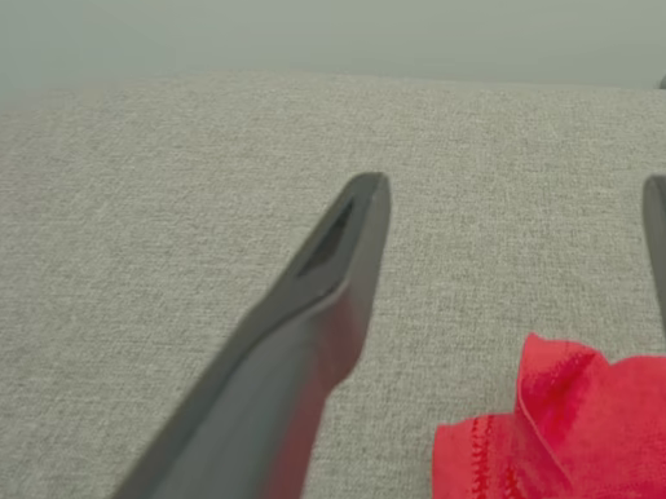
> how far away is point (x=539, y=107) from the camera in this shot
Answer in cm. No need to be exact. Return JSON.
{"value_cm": 33}
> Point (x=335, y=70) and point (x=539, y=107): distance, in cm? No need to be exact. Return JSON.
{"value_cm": 41}
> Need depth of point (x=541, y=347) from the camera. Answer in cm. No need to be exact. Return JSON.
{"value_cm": 18}
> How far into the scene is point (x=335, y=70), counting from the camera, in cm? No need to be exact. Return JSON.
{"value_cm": 71}
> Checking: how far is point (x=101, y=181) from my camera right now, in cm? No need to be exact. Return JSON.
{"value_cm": 33}
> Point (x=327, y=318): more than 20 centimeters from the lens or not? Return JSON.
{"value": false}
